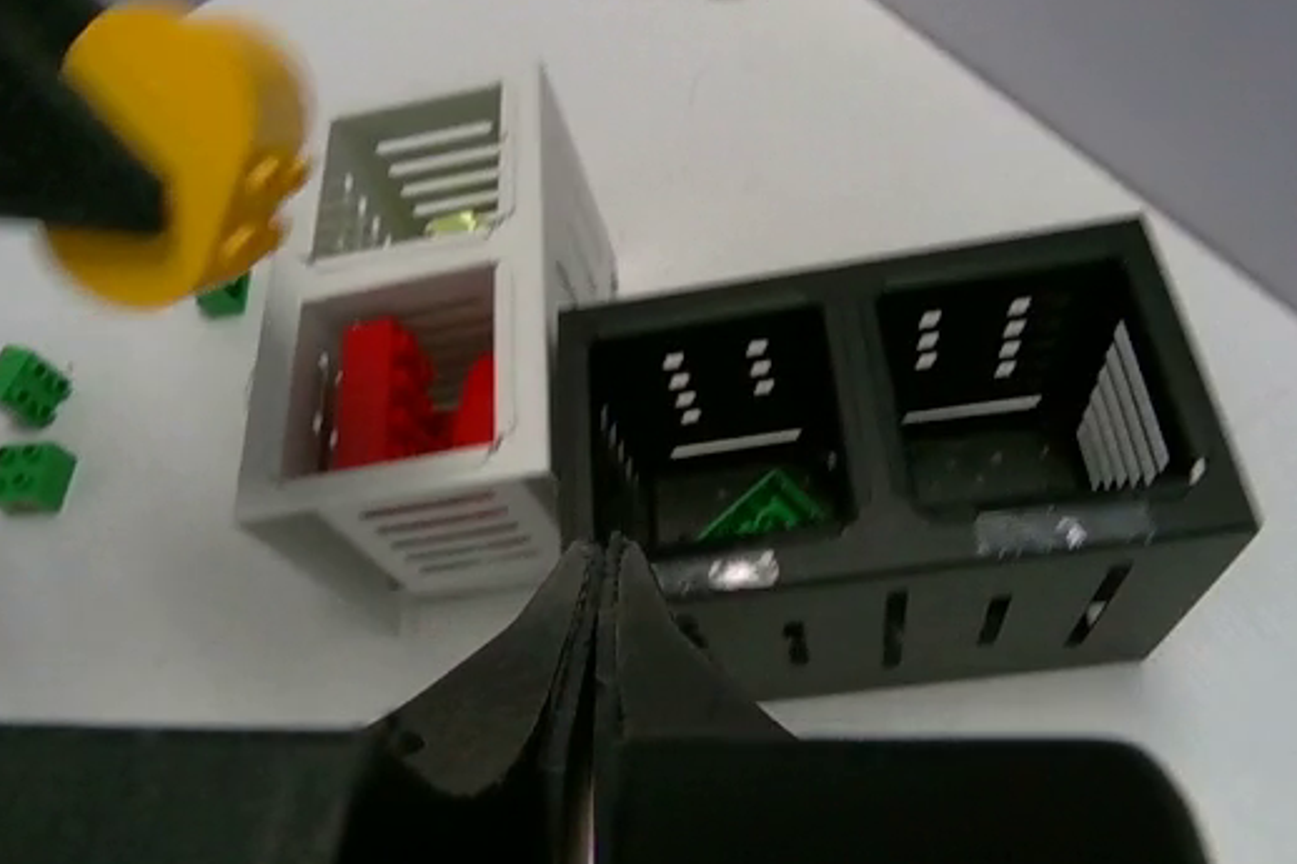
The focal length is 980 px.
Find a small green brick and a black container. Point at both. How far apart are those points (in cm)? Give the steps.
Small green brick: at (28, 479), depth ≈ 48.3 cm
Black container: at (945, 464), depth ≈ 40.0 cm
Difference across the image ≈ 42.9 cm
Depth difference = 48.3 - 40.0 = 8.3 cm
Straight-line distance = √(difference across the image² + depth difference²) = √(42.9² + 8.3²) = 43.7 cm
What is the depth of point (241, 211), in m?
0.21
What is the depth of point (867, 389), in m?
0.29
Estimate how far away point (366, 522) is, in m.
0.34
